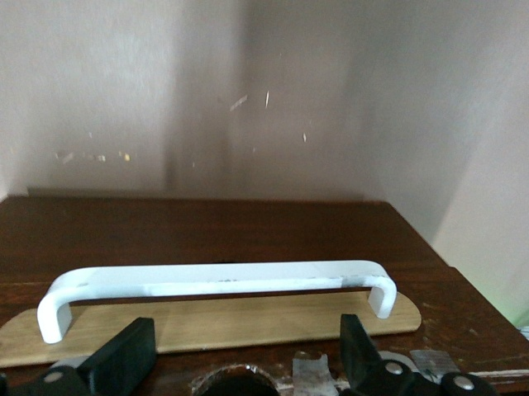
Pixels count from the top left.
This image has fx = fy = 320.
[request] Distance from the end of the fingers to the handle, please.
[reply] roughly 4.1 cm
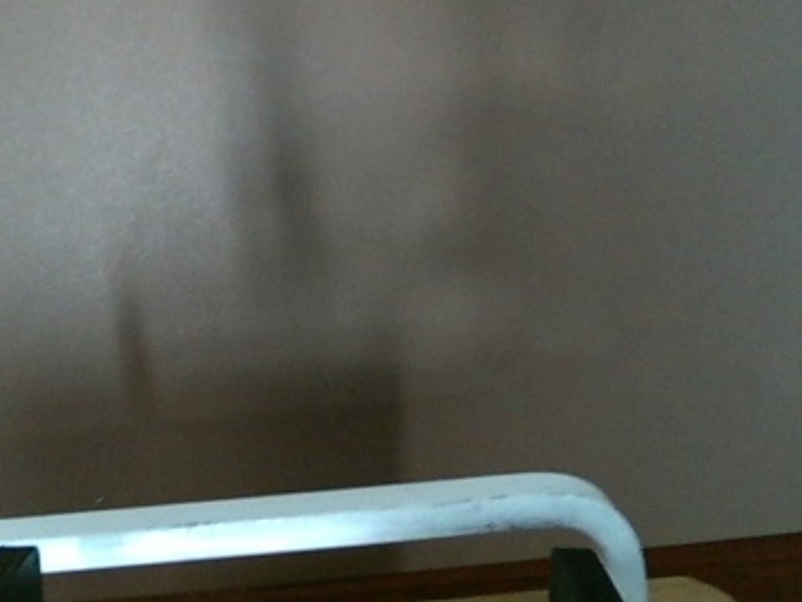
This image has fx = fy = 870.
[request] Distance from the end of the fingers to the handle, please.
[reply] roughly 5.0 cm
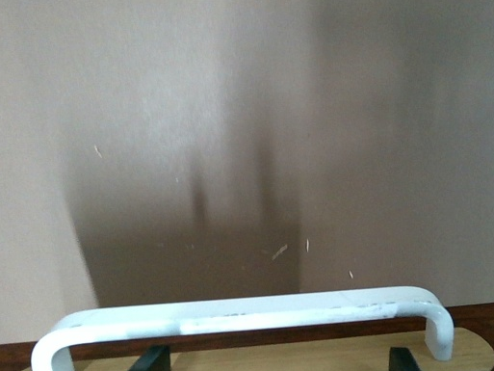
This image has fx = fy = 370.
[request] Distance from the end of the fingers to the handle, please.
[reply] roughly 3.3 cm
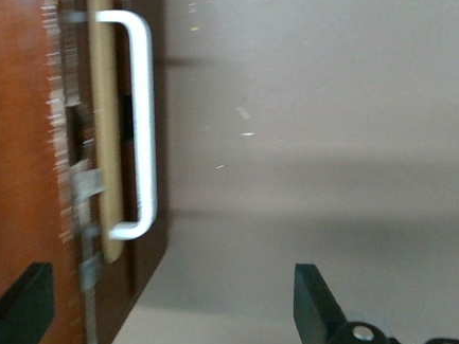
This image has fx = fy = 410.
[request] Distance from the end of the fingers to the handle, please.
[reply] roughly 17.1 cm
